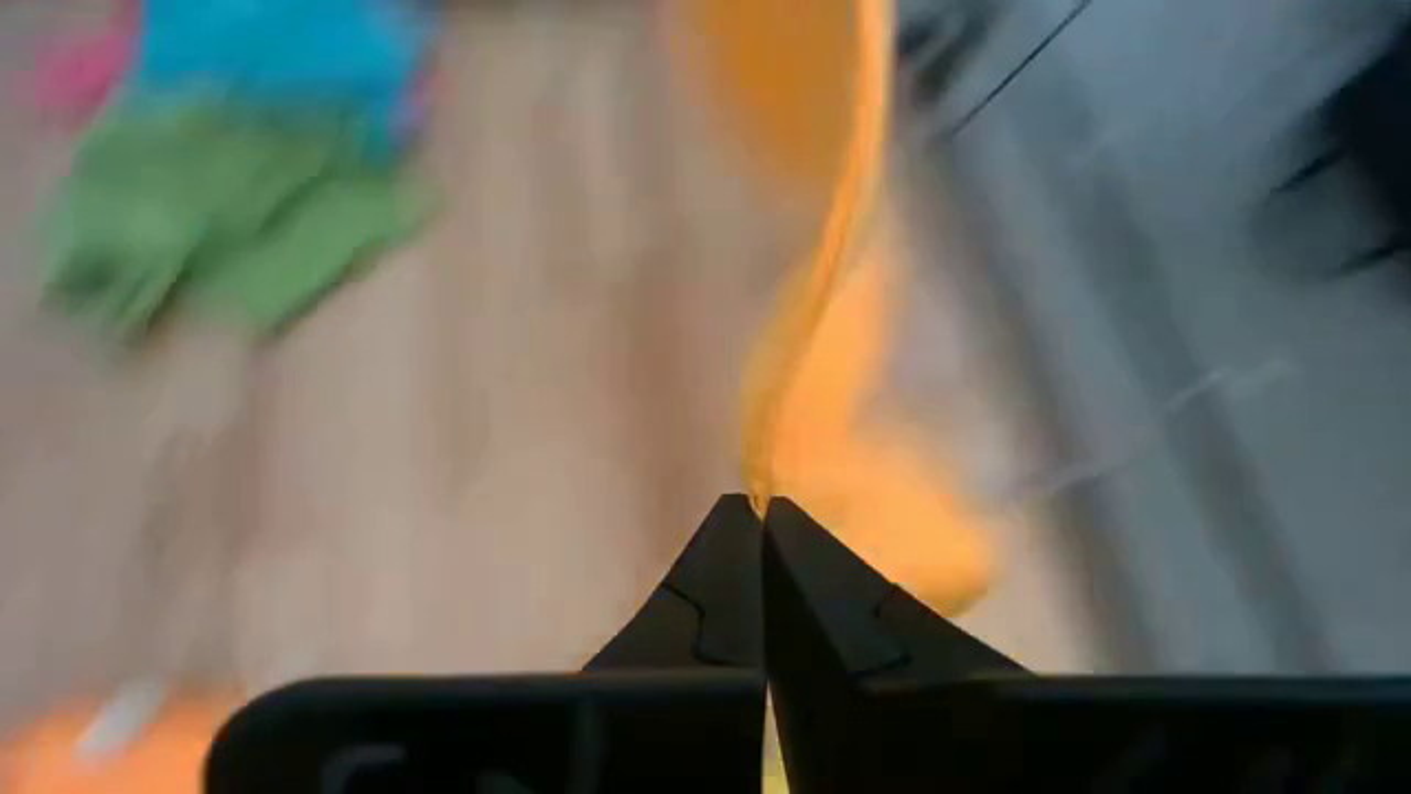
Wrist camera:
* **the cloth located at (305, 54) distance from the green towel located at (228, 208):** 5.1 in
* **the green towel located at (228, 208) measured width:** 5.1 in
